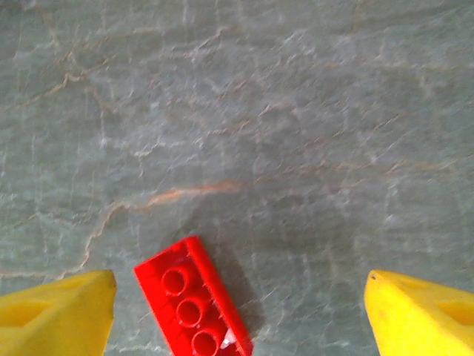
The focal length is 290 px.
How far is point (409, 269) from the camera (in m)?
0.143
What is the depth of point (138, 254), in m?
0.167
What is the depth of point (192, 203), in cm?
16.6
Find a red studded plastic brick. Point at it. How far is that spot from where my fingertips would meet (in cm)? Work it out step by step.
Where the fingertips would meet: at (241, 284), depth ≈ 9.3 cm
Red studded plastic brick: at (196, 314), depth ≈ 14.2 cm
Forward = object depth − fingertip depth = 14.2 − 9.3 = 4.9 cm
Right of the fingertips ≈ -2.2 cm
Down from the fingertips ≈ 3.4 cm
Distance = √(forward² + right² + down²) = √(4.9² + (-2.2)² + 3.4²) = 6.4 cm
